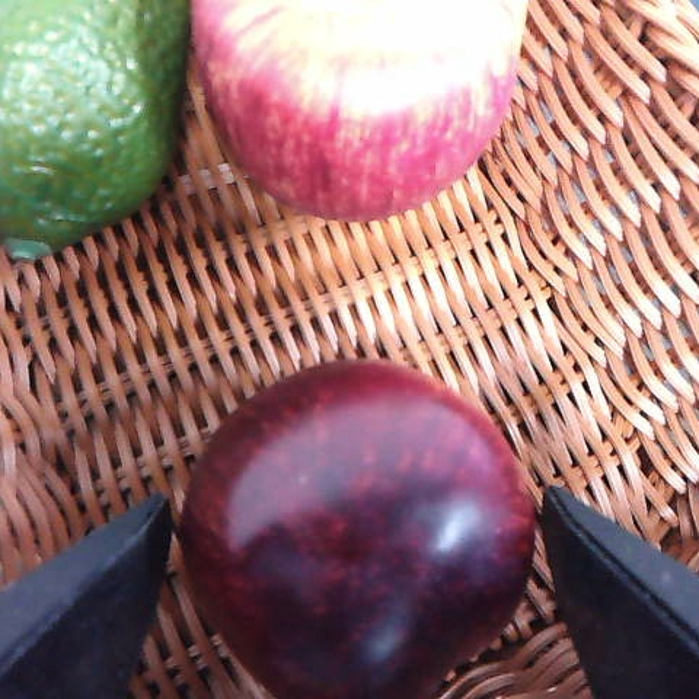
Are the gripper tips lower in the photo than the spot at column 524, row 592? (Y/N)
N
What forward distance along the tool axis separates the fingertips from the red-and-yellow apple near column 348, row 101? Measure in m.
~0.020 m
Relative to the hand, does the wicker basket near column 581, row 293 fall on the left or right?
right
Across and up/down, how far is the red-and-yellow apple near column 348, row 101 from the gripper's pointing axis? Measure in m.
left: 0.003 m, then up: 0.071 m
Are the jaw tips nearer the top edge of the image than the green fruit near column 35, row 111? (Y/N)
N
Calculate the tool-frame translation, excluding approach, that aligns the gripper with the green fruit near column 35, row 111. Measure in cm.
left: 6.2 cm, then up: 6.9 cm
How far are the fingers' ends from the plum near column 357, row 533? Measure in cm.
~2.5 cm
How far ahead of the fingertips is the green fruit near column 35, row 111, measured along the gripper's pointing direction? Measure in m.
~0.029 m
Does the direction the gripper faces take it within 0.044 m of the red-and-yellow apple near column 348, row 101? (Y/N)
N
